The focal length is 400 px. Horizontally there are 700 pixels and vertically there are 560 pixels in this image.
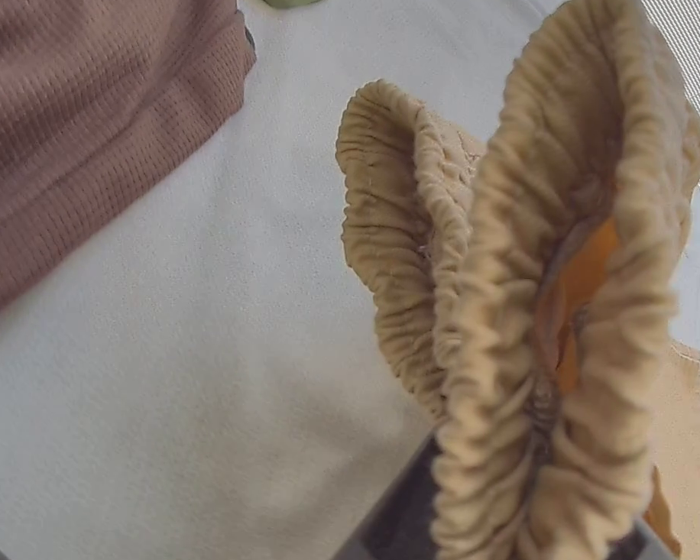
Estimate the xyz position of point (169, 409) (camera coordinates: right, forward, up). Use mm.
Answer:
(-54, 119, -38)

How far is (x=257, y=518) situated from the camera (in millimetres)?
120

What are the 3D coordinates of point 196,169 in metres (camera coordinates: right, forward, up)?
(-0.056, 0.143, 0.037)

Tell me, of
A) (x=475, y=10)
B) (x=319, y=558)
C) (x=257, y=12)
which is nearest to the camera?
(x=319, y=558)

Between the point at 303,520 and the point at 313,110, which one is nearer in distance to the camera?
the point at 303,520

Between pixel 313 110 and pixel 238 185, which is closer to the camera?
pixel 238 185

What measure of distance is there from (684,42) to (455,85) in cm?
120.9

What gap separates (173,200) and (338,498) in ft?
0.37

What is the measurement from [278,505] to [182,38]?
162mm

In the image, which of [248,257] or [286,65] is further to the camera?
[286,65]

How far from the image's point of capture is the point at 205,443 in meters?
0.12

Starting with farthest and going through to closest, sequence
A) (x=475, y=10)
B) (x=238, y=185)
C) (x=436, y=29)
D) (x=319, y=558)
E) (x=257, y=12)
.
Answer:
(x=475, y=10), (x=436, y=29), (x=257, y=12), (x=238, y=185), (x=319, y=558)

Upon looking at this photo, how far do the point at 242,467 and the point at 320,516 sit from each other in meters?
0.03

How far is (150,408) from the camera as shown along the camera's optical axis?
0.12 metres

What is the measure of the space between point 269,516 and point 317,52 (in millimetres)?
198

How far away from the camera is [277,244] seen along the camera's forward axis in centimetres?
15.3

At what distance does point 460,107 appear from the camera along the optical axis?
24.1cm

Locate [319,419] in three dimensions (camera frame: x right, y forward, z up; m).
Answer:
(-0.012, 0.142, -0.048)

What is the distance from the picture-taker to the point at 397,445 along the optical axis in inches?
6.02

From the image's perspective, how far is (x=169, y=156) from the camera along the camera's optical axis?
131 mm

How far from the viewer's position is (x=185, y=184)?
0.14 meters

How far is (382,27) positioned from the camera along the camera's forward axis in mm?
220

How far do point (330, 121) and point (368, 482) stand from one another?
15.2 cm
